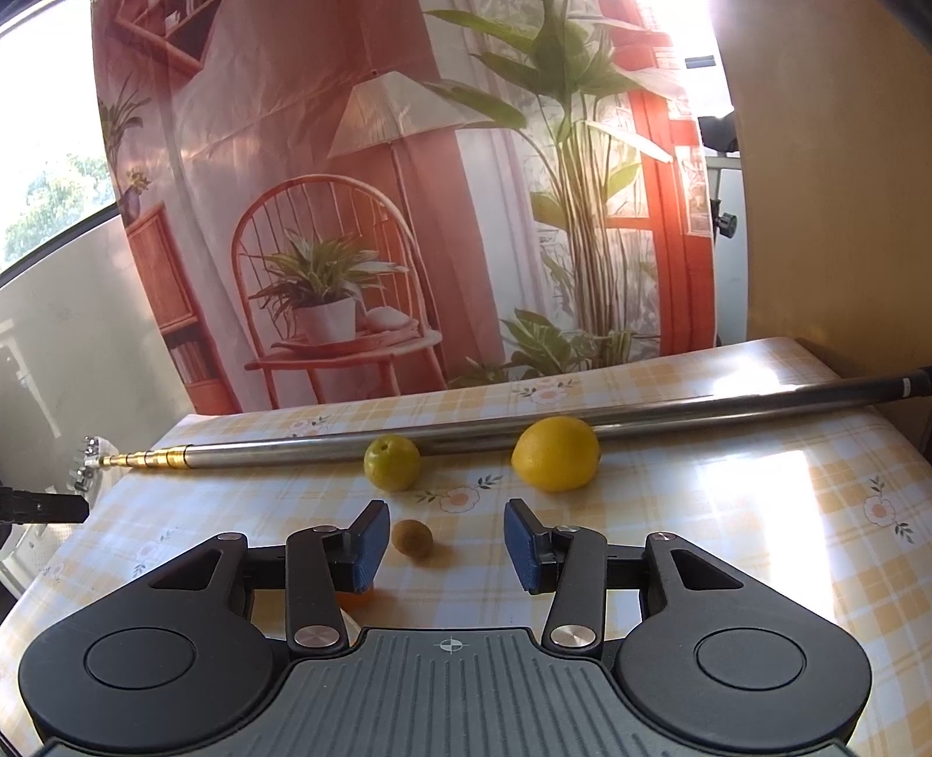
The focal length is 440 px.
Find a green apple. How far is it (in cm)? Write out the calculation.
Location: (392, 462)
Opposite edges: (363, 464), (422, 464)
Size in pixels = 422 - 363 = 59 px
Real size ≈ 4.7 cm
Distance = focal length × real size / size in pixels = 440 × 4.7 / 59 = 35.1 cm
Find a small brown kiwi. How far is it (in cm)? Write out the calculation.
Location: (412, 536)
Opposite edges: (412, 519), (412, 558)
Size in pixels = 558 - 519 = 39 px
Real size ≈ 2.6 cm
Distance = focal length × real size / size in pixels = 440 × 2.6 / 39 = 29.3 cm
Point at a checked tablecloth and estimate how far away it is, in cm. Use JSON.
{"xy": [728, 524], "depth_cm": 23.4}
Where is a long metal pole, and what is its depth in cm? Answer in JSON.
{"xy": [670, 417], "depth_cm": 32.0}
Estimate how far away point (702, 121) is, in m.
0.605
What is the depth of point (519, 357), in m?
0.779
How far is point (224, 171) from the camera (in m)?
0.688
